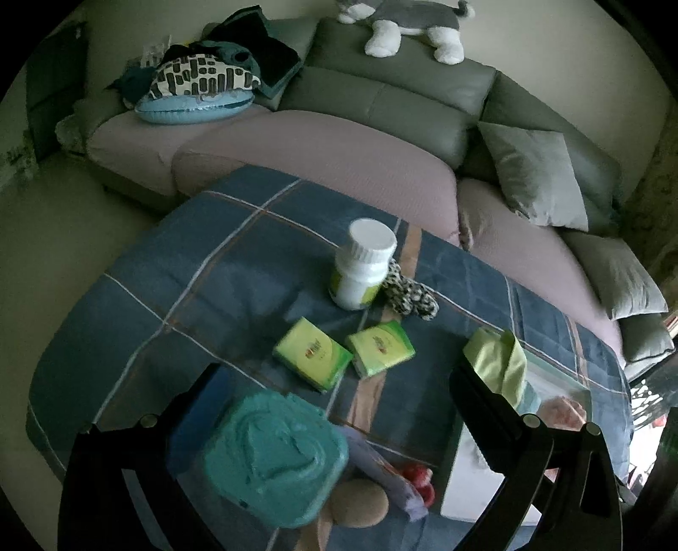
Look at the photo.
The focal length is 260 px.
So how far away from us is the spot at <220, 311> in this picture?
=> 26.3 cm
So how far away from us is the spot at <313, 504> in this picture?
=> 11.9 cm
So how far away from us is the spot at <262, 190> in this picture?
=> 40.8 cm
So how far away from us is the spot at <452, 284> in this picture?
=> 36.6 cm
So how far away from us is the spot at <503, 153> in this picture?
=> 64.3 cm
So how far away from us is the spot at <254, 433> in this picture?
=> 13.6 cm
